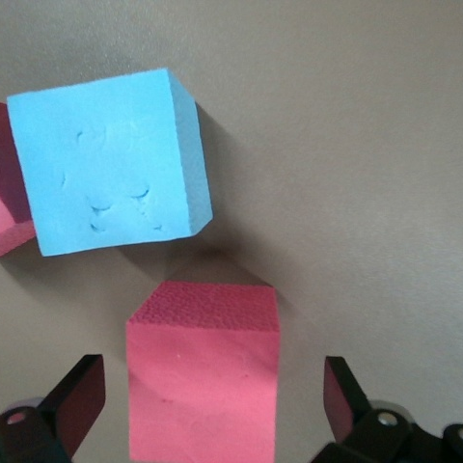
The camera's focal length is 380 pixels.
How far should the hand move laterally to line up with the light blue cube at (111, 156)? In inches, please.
Roughly 1.4 in left.

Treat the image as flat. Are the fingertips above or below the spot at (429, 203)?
The fingertips appear below the spot at (429, 203) in the image.

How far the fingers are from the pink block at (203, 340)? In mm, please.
Around 31 mm, I'd say.

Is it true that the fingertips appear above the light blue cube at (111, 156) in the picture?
No.

